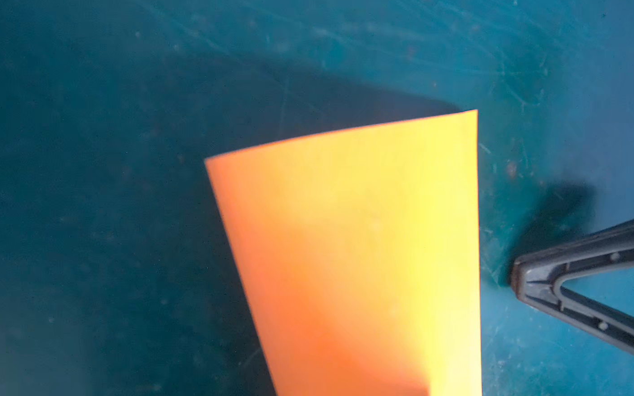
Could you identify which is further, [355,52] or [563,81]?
[563,81]

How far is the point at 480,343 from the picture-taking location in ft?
0.382

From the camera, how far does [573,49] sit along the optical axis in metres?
0.117

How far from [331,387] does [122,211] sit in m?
0.068

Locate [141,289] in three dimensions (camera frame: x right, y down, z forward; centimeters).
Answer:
(-4.3, 2.2, 7.8)

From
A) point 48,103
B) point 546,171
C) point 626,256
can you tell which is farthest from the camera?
point 546,171

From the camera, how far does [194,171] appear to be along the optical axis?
7.9 cm

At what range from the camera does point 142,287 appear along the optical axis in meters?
0.077

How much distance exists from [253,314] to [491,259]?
0.096 metres

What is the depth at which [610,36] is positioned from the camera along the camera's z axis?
12.3 centimetres

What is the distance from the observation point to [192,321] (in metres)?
0.082

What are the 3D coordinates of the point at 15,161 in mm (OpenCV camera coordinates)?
(-60, -6, 69)

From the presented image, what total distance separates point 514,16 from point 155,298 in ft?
0.454

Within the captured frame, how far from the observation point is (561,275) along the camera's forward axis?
10.7cm

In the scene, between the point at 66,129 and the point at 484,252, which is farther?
the point at 484,252

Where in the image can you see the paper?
[364, 255]

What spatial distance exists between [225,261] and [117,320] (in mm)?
28

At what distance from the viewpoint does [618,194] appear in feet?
0.460
